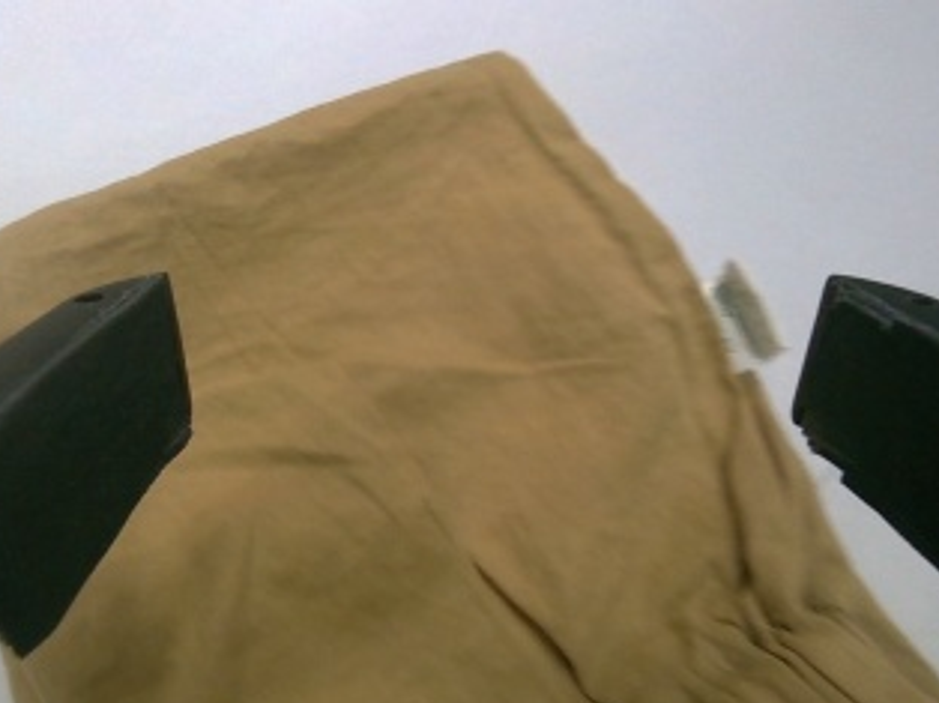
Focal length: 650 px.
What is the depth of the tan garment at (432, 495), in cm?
13.6
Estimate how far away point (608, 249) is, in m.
0.17
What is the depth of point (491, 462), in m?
0.14
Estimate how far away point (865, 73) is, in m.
0.27
